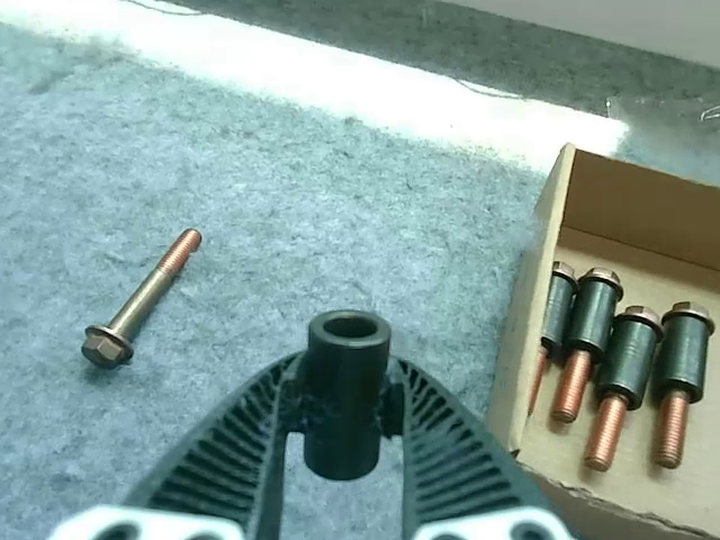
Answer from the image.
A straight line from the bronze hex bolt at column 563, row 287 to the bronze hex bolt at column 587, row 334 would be 2.4 cm long.
